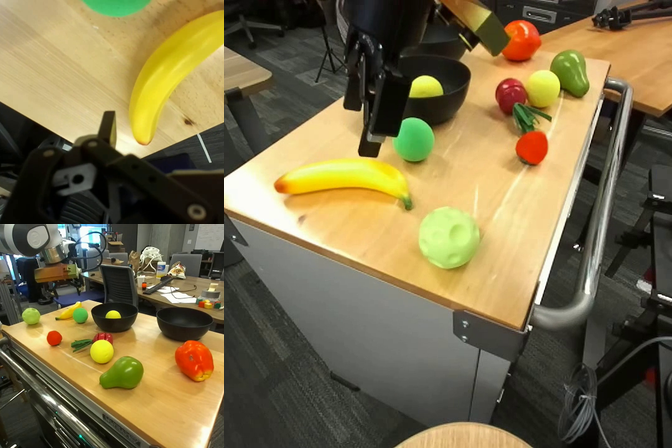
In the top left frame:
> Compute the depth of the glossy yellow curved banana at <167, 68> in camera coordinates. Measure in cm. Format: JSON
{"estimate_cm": 18.5}
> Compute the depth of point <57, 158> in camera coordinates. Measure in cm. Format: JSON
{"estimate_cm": 10.4}
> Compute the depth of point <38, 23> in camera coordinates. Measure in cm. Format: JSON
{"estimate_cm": 22.3}
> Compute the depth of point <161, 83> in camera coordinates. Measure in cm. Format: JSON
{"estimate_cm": 19.5}
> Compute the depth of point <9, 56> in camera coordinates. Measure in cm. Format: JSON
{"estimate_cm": 25.9}
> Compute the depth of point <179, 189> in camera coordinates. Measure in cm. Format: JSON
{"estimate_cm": 7.4}
